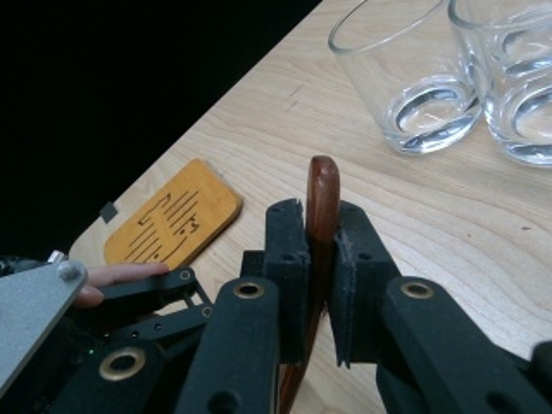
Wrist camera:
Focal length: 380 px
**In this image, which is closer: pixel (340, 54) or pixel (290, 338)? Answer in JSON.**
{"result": "pixel (290, 338)"}

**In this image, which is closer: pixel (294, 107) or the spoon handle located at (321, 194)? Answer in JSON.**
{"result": "spoon handle located at (321, 194)"}

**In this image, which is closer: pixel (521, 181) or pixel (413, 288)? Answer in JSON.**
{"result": "pixel (413, 288)"}

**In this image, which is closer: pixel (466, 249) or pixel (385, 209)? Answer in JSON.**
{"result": "pixel (466, 249)"}

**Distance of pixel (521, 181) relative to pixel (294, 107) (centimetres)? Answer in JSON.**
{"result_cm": 23.6}

